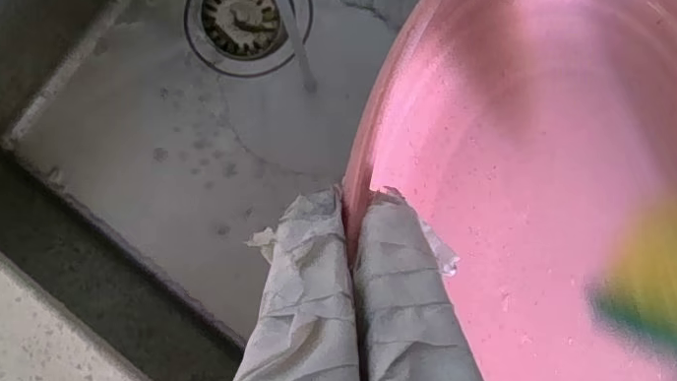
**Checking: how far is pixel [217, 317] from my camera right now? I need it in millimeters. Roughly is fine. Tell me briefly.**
Measured from the camera, pixel [217, 317] is 567 mm away.

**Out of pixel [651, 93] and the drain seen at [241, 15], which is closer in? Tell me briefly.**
Depth-wise, of pixel [651, 93] and the drain seen at [241, 15], the nearer is pixel [651, 93].

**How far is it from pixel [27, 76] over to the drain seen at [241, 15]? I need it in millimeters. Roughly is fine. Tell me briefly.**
Measured in 3D, the distance from pixel [27, 76] to the drain seen at [241, 15] is 216 mm.

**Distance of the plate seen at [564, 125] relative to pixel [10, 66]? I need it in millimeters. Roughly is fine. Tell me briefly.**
The 3D distance between pixel [10, 66] and the plate seen at [564, 125] comes to 513 mm.

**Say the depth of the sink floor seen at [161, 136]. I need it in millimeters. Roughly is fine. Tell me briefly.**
The sink floor seen at [161, 136] sits 611 mm from the camera.

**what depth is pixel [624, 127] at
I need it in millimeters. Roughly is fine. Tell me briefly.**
From the viewpoint of this photo, pixel [624, 127] is 217 mm away.

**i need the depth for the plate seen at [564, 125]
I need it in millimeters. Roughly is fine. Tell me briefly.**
The plate seen at [564, 125] appears at a camera distance of 209 mm.

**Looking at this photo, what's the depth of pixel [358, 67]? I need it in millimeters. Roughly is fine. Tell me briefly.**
The distance between the lens and pixel [358, 67] is 631 mm.

